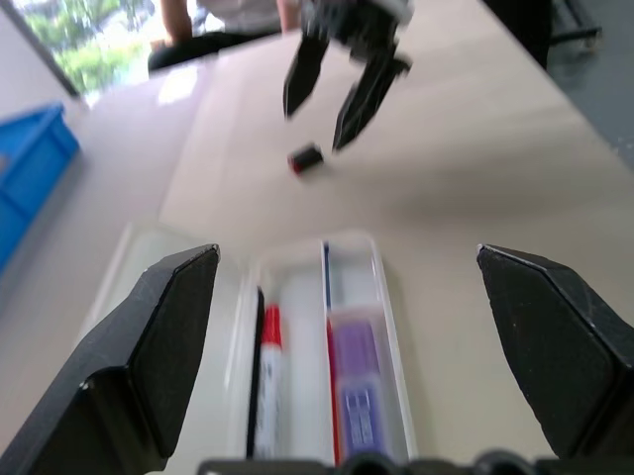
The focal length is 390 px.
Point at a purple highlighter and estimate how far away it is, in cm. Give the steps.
Location: (360, 398)
Opposite edges: (337, 391), (380, 387)
Span in pixels = sqrt((380 - 337)^2 + (391 - 387)^2) = 43 px
Actual span ≈ 2.4 cm
Distance from the camera = focal length * actual span / span in pixels = 390 * 2.4 / 43 = 21.8 cm
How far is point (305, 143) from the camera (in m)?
0.404
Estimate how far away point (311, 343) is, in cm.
24.7
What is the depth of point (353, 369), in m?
0.219
